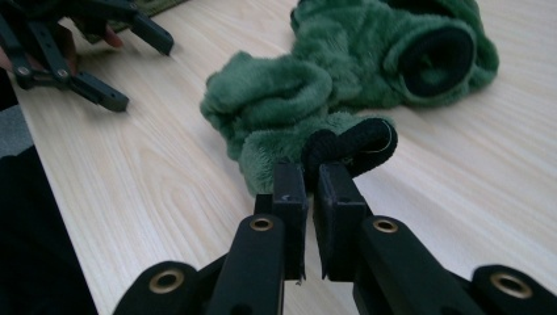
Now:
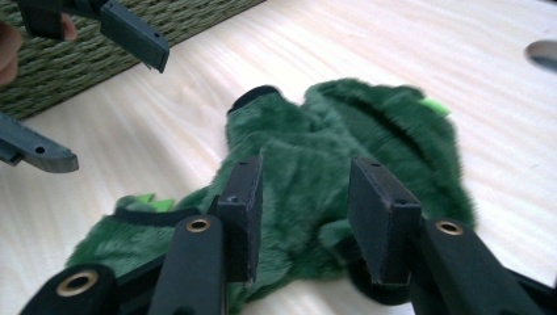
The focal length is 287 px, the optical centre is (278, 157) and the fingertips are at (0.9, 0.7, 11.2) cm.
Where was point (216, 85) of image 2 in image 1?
[268, 5]
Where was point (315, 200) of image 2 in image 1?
[384, 31]
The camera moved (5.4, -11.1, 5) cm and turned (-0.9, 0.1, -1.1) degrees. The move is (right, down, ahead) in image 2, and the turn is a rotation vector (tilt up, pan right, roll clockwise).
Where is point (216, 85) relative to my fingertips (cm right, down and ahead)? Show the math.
In image 1: (268, 5)
Lens distortion: small
With the camera's turn undone = (268, 5) rotated by (0.9, -0.1, 1.1) degrees = (270, -1)
Shift in y = -1 - 85 = -86 px
Pixels from centre = -1 - 157 = -158 px
Depth = (focal length * move down - pixels from centre * move ahead) / shift = (287 * (-11.1) - (-158) * 5) / (-86) = (-3185.7 - (-790)) / (-86) = -2395.7 / (-86) = 27.9 cm
Right of the camera = (x - centre x) * depth / focal length = (216 - 278) * 27.9 / 287 = -6.0 cm
Down from the camera = (y - centre y) * depth / focal length = (85 - 157) * 27.9 / 287 = -7.0 cm
From the fingertips = (right, down, depth) - fingertips = (-6.0, -7.0, 27.9) - (0.9, 0.7, 11.2) = (-6.9, -7.7, 16.7) cm
Is that point where the fingertips would close? no
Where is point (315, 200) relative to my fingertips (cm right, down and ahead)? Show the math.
In image 1: (384, 31)
Lens distortion: small
With the camera's turn undone = (384, 31) rotated by (0.9, -0.1, 1.1) degrees = (387, 28)
Shift in y = 28 - 200 = -172 px
Pixels from centre = 28 - 157 = -129 px
Depth = (focal length * move down - pixels from centre * move ahead) / shift = (287 * (-11.1) - (-129) * 5) / (-172) = (-3185.7 - (-645)) / (-172) = -2540.7 / (-172) = 14.8 cm
Right of the camera = (x - centre x) * depth / focal length = (315 - 278) * 14.8 / 287 = 1.9 cm
Down from the camera = (y - centre y) * depth / focal length = (200 - 157) * 14.8 / 287 = 2.2 cm
From the fingertips = (right, down, depth) - fingertips = (1.9, 2.2, 14.8) - (0.9, 0.7, 11.2) = (1.0, 1.5, 3.6) cm
Is that point where the fingertips would close? no
